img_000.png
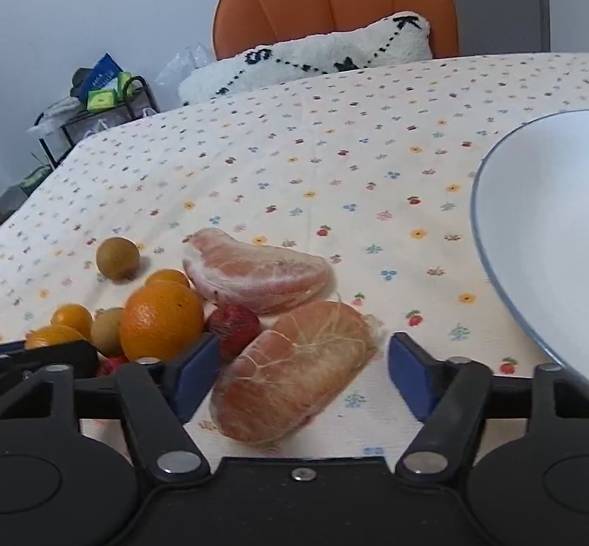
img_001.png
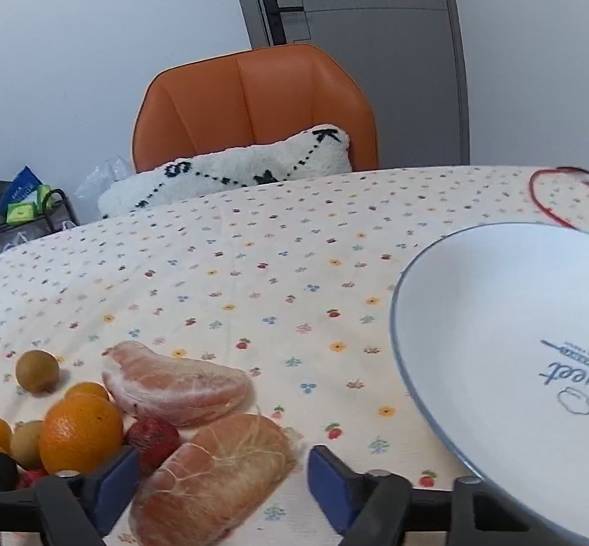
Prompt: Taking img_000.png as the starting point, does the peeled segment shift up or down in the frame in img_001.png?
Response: down

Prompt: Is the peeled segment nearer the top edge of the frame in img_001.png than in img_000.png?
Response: no

